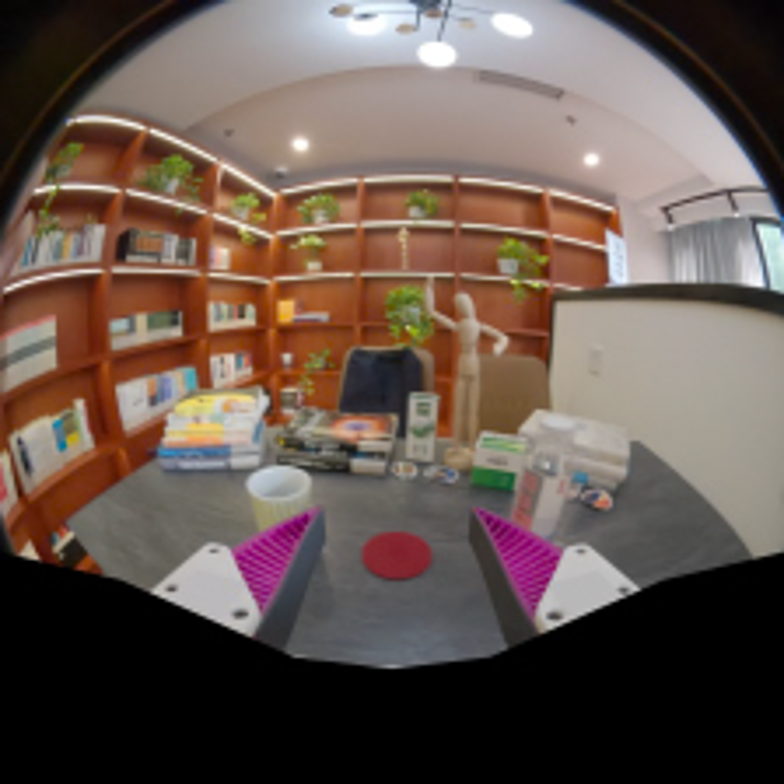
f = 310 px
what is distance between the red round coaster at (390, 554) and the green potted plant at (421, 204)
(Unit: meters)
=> 2.523 m.
